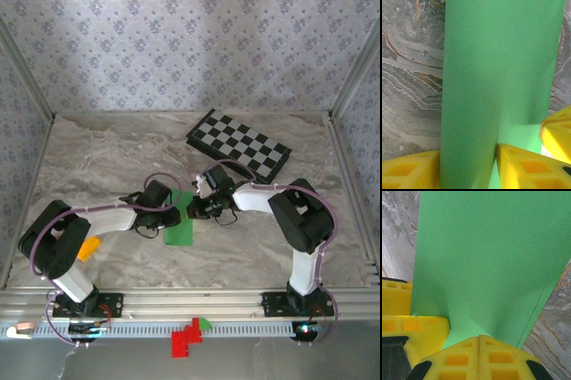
* **tool tip to the paper located at (468, 173):** 14 millimetres.
